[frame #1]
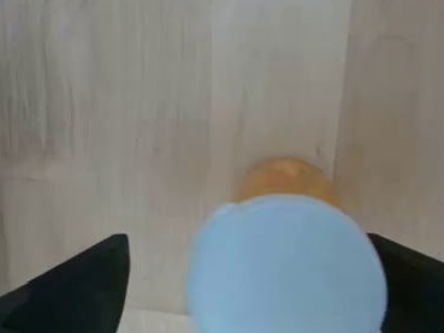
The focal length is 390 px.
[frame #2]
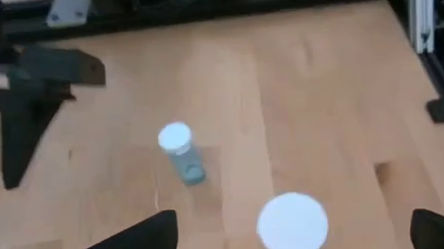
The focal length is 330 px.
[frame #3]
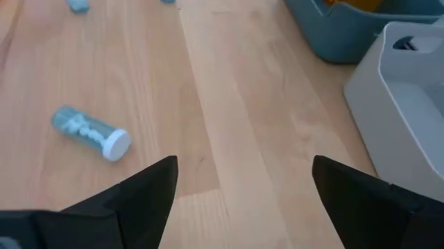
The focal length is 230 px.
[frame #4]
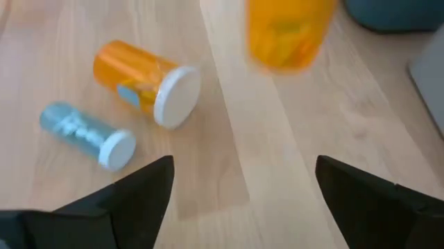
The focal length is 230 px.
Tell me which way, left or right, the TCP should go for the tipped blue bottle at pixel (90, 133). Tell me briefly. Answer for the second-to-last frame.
I'd say left.

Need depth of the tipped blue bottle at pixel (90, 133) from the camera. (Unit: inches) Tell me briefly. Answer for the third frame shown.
It's about 7.2 inches away.

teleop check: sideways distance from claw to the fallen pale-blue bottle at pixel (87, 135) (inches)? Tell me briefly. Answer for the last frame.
Approximately 3.9 inches to the left.

